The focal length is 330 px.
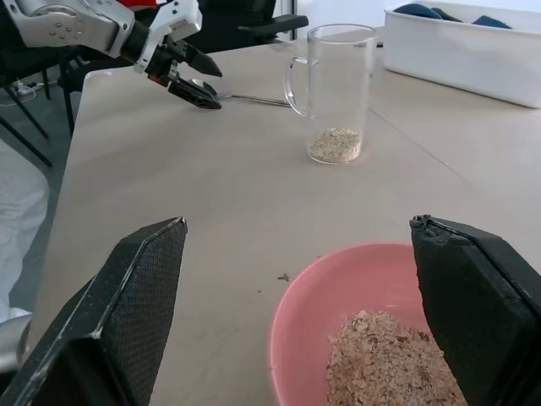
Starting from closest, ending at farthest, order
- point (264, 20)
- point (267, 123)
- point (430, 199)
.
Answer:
1. point (430, 199)
2. point (267, 123)
3. point (264, 20)

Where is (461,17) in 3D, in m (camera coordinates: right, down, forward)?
(0.291, -0.279, 0.500)

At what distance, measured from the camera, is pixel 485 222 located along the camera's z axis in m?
0.27

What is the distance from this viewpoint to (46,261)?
10.82 inches

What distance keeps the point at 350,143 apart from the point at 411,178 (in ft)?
0.23

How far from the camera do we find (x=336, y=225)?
279mm

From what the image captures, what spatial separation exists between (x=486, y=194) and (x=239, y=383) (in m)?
0.26

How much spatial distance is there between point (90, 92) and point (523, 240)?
1.980 feet

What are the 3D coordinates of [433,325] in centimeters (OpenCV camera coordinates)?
(4.2, 3.1, 8.5)

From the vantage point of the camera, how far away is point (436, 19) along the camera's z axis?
17.68 inches

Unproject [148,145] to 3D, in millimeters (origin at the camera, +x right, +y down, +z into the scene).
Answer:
(-141, -68, 398)

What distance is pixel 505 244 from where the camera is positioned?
72 mm

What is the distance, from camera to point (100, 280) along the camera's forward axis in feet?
0.21

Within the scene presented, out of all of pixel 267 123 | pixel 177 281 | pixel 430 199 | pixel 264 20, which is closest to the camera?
pixel 177 281

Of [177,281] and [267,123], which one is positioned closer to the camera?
[177,281]

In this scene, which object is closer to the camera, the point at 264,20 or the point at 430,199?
the point at 430,199

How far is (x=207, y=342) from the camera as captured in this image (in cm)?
20.5

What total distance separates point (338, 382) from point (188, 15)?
0.38 metres

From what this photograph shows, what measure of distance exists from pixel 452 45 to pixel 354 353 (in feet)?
1.46

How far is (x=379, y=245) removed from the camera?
0.19m

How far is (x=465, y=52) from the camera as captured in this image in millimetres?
443

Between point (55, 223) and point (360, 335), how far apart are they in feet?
0.92

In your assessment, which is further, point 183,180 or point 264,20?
point 264,20
